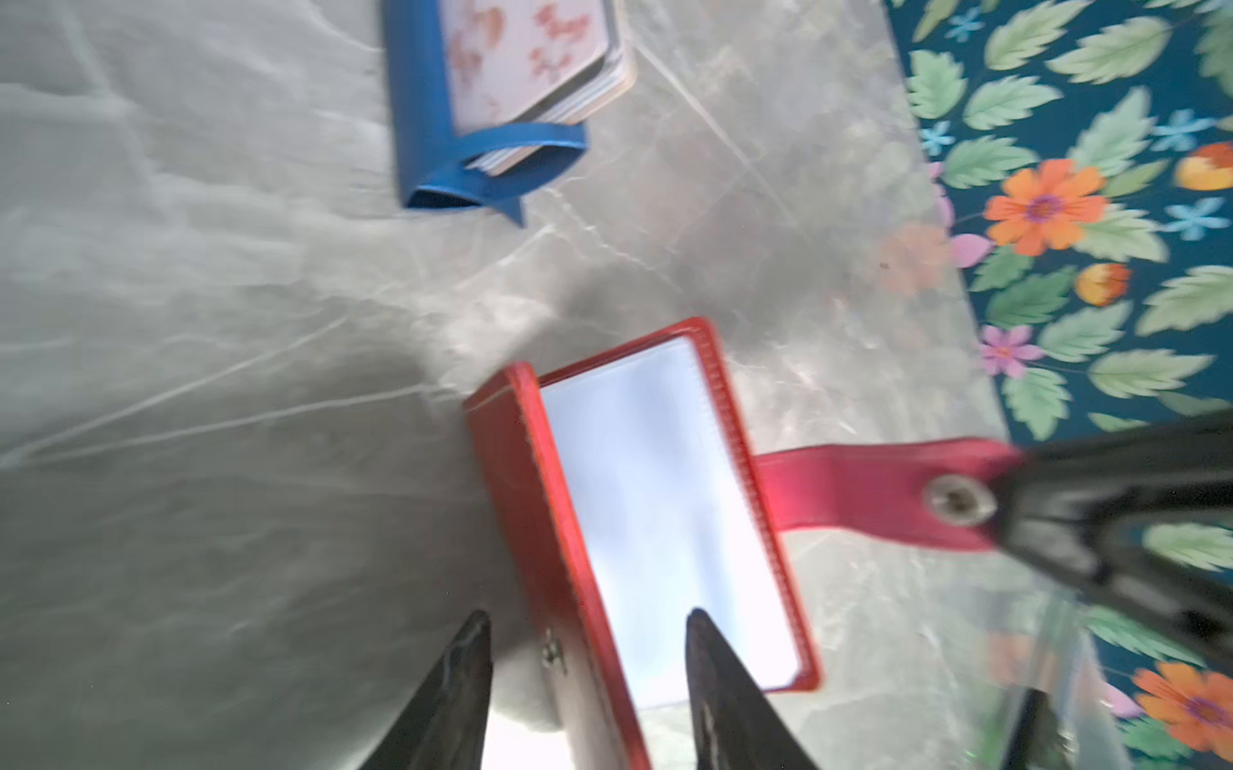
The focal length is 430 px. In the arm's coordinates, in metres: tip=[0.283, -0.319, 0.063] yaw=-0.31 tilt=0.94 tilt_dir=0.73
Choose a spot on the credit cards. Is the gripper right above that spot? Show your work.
Credit cards: at (528, 52)
Spot straight below the gripper: (509, 600)
Error right in the image ≈ -0.027 m (as if seen from straight overhead; perspective puts the point's pixel right of the landing spot)
Error up in the image ≈ 0.137 m
Image right, in the arm's axes = (cos(yaw), sin(yaw)) = (cos(-0.31), sin(-0.31)) = (0.952, -0.305)
Image up, in the arm's axes = (-sin(yaw), cos(yaw)) = (0.305, 0.952)
Move = error right * image right + error up * image up = -0.027 * (0.952, -0.305) + 0.137 * (0.305, 0.952) = (0.016, 0.139) m
New position = tip + move = (0.283, -0.319) + (0.016, 0.139) = (0.299, -0.180) m
Length of the move = sqrt(0.016^2 + 0.139^2) = 0.140 m
Lined up (within 0.02 m)? 0.140 >= 0.02, so no
